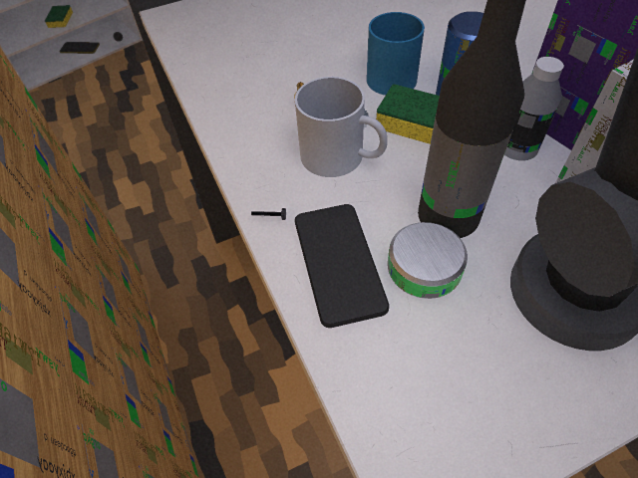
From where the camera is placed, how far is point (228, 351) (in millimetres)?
1316

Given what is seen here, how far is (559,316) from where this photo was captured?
48.8cm

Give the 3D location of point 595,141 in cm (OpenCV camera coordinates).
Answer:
(30.1, -10.6, 53.8)

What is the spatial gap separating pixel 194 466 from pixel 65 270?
62.6 cm

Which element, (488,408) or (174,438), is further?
(174,438)

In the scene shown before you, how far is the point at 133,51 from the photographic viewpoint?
2.166m

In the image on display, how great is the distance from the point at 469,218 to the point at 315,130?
208mm

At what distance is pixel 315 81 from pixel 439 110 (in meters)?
0.207

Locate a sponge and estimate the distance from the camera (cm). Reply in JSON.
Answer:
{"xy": [408, 113], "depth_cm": 67.5}

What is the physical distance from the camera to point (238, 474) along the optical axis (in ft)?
3.727

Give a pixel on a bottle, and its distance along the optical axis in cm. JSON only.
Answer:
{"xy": [536, 110], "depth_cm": 59.4}

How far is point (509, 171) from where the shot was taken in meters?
0.651

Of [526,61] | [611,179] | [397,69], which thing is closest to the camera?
[611,179]

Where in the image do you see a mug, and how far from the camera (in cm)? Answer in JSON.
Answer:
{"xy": [336, 136], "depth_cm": 60.2}

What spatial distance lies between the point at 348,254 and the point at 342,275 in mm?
29

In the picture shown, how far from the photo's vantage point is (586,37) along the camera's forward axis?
1.875 ft

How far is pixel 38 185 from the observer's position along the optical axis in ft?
2.563

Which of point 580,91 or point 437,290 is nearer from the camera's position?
point 437,290

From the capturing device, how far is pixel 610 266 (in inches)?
15.72

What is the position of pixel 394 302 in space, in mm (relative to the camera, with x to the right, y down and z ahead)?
(83, 70, 544)
